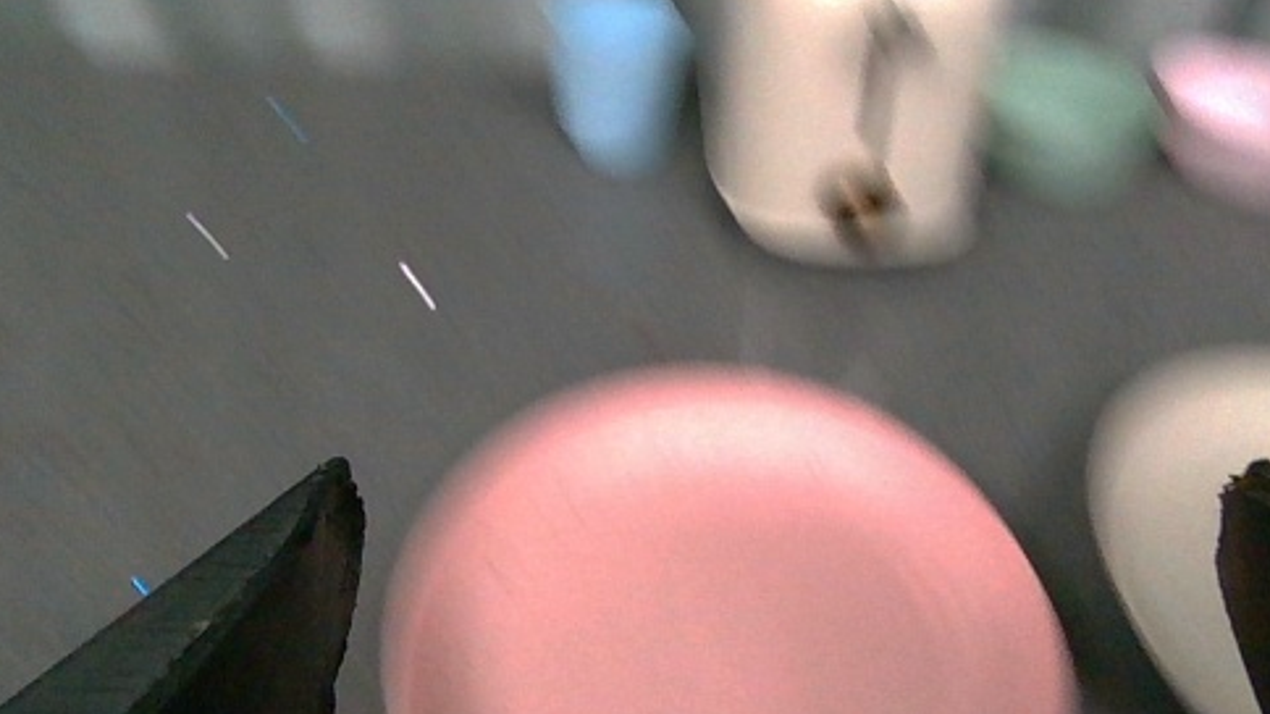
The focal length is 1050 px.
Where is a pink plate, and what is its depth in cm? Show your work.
Location: (715, 644)
Edges: (384, 631), (1058, 631)
Size in pixels = 1058 − 384 = 674 px
Actual size ≈ 22.8 cm
Distance = focal length × actual size ÷ size in pixels = 1050 × 22.8 ÷ 674 = 35.5 cm
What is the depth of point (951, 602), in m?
0.379
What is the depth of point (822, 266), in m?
0.534
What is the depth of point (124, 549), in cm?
38.4
